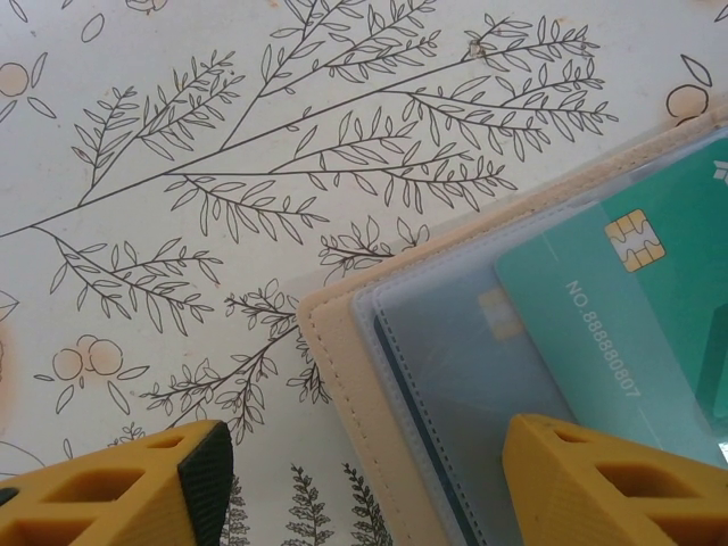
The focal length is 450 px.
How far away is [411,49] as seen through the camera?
0.11 meters

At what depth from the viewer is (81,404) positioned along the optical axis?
0.11 meters

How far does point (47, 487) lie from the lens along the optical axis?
0.07 metres

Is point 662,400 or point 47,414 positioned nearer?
point 662,400

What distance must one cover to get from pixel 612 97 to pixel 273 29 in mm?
83

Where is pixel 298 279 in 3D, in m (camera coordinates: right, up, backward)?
(-0.015, -0.001, -0.109)

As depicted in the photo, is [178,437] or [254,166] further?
[254,166]

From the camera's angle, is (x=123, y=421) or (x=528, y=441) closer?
(x=528, y=441)

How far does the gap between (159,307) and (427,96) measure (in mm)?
84

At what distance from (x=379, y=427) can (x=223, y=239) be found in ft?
0.20

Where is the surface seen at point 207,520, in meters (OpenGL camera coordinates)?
(-0.028, -0.046, -0.082)

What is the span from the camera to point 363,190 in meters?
0.11

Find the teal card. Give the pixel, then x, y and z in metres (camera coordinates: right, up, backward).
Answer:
[637, 307], at (0.058, -0.007, -0.093)

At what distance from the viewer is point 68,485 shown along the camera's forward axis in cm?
6.7

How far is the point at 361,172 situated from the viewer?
0.11m

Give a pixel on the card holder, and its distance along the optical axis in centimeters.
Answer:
(341, 353), 10.8 centimeters

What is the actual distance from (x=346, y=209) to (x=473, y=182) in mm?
31

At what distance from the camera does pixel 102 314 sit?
0.373ft

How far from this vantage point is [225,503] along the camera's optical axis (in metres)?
0.09
